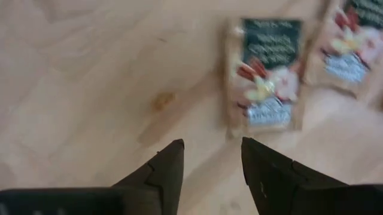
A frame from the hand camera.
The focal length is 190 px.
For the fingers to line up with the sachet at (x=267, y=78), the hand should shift 4.1 centimeters to the right.
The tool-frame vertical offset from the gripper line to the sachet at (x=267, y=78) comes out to 3.0 centimeters up.
